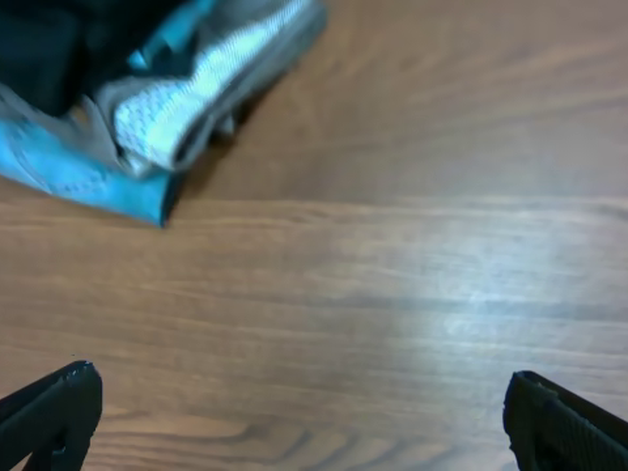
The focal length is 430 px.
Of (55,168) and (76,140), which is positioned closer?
(76,140)

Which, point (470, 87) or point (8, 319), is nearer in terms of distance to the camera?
point (470, 87)

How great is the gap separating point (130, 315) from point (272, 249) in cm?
12.3

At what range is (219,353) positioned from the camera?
1.002 ft

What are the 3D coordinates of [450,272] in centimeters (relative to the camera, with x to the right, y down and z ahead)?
(9.3, 2.5, 28.9)

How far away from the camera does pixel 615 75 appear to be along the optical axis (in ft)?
0.989

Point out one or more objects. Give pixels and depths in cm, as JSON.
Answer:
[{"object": "grey garment", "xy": [215, 79], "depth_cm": 28.1}, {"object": "light blue garment", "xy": [58, 162], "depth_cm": 31.6}]

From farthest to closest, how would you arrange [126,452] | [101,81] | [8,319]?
[8,319] → [126,452] → [101,81]

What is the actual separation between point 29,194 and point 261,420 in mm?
285

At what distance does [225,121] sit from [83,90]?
93 mm

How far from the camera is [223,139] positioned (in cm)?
34.8

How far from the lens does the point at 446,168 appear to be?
1.010 ft

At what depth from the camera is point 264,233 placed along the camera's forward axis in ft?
1.055

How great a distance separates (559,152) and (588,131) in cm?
2.5

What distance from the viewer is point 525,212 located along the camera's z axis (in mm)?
290

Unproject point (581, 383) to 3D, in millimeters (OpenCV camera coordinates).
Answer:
(163, 91, 259)

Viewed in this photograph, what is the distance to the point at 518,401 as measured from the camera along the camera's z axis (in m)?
0.091

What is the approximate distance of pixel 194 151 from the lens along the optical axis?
0.286m
